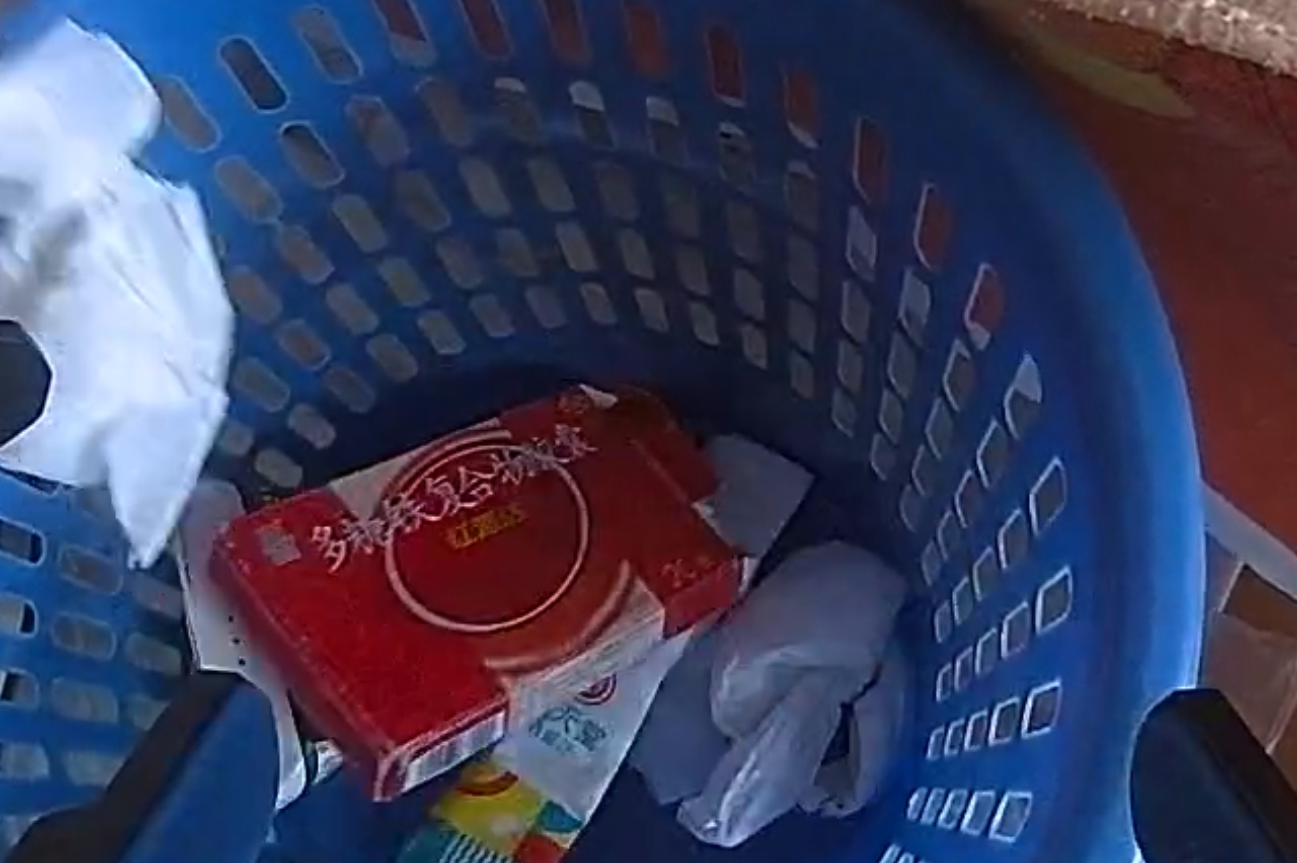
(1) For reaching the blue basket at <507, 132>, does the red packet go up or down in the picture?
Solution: up
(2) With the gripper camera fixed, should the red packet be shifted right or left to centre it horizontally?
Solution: right
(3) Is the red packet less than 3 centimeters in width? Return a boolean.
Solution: false
